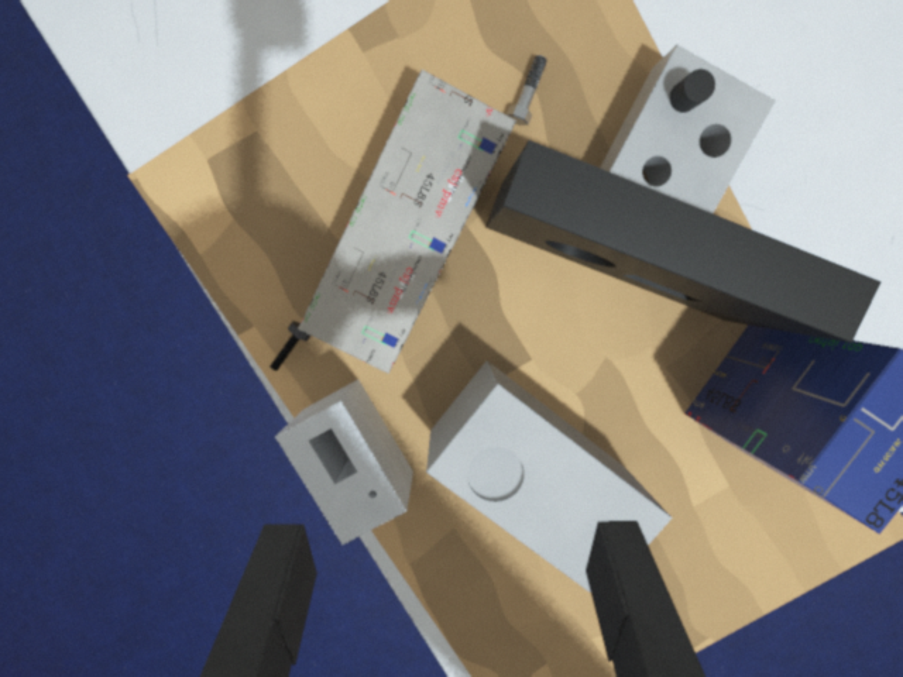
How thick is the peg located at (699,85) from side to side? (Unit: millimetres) 16
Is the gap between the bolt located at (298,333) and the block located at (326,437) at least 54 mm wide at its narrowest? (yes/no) No.
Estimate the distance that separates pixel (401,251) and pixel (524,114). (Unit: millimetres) 108
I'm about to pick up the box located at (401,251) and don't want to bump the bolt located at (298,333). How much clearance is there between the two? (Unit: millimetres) 7
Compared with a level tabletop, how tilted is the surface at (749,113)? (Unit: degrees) 0
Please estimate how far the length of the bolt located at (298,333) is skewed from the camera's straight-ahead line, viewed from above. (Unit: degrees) 42
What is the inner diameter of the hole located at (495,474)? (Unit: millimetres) 30
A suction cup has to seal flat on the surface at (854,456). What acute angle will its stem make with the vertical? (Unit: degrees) 0
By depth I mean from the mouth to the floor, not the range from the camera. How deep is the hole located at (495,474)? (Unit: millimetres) 3
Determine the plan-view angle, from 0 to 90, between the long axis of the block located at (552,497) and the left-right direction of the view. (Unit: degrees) 38
